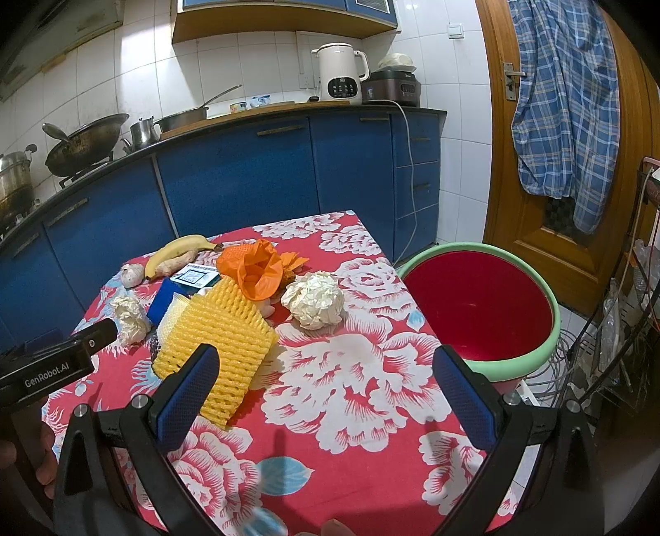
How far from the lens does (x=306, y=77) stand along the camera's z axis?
3.442ft

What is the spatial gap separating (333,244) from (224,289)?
215mm

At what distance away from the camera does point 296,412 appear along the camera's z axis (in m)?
0.17

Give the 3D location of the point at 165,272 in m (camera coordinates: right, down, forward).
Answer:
(-0.282, -0.001, 0.373)

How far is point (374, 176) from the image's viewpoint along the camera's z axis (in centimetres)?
93.0

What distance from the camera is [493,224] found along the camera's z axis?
3.404 feet

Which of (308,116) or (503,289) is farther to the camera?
(308,116)

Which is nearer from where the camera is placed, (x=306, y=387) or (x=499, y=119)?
(x=306, y=387)

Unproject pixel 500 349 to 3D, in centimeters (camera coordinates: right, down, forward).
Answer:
(32.7, 14.4, 38.5)

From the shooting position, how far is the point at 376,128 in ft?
2.74

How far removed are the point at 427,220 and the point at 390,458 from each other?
1306 millimetres

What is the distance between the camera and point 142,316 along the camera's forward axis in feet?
0.80

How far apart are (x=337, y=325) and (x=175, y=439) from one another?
203mm

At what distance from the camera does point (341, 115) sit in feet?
2.40

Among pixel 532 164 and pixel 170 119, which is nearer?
pixel 170 119

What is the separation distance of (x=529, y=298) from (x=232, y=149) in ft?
2.44

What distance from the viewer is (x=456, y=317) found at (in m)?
0.43
